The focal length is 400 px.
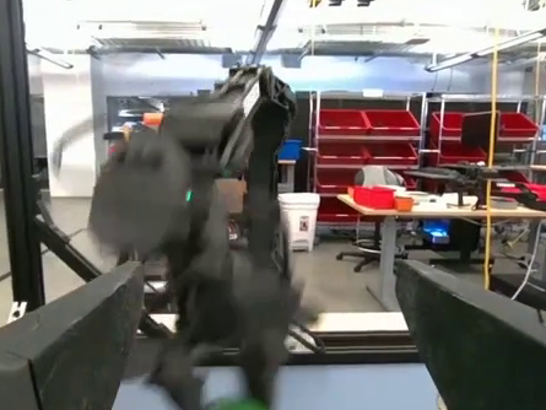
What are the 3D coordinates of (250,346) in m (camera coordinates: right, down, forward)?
(-0.017, 0.106, 0.297)

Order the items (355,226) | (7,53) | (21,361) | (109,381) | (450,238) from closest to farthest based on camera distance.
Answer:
(21,361) → (109,381) → (7,53) → (450,238) → (355,226)

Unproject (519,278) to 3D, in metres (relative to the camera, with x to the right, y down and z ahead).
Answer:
(1.699, 0.508, 2.932)

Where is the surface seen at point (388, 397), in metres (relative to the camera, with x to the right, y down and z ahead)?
(0.151, 0.255, 0.541)

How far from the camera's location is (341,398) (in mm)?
531

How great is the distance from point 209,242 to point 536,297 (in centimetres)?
297.2

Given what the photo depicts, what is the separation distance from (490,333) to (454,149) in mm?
4141

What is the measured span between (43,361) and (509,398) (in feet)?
0.258

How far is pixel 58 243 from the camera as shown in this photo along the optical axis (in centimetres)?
53.7

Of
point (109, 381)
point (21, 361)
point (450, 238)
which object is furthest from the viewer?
point (450, 238)

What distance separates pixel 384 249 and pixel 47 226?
2.552 m

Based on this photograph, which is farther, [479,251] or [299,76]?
[299,76]

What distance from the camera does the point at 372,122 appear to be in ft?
13.116

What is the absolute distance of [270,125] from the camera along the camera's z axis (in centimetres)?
56.3

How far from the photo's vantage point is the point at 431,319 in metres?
0.095

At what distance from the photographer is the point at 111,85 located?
451.1 cm

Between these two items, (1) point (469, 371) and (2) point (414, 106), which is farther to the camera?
(2) point (414, 106)

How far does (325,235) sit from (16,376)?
4285 mm

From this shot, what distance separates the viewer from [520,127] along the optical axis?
391.8 centimetres

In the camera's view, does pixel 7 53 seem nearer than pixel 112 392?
No

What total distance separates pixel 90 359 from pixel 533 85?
5.607 m

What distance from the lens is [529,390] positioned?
69 millimetres

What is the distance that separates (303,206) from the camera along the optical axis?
3.861 metres
